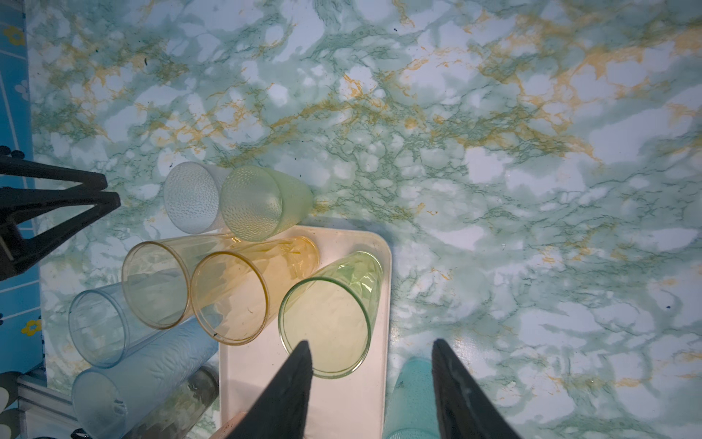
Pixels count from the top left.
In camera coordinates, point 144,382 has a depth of 29.7 cm.
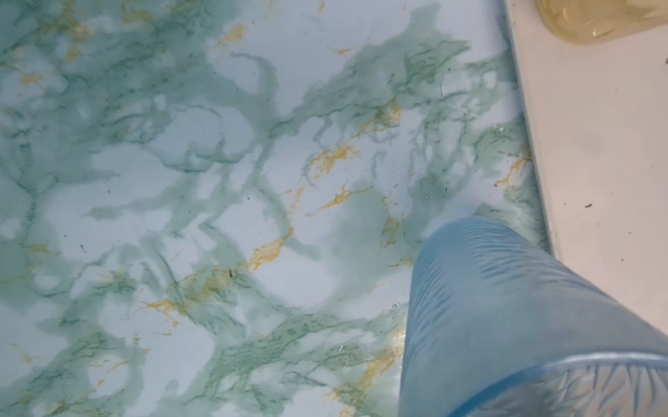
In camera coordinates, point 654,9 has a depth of 18.0 cm.
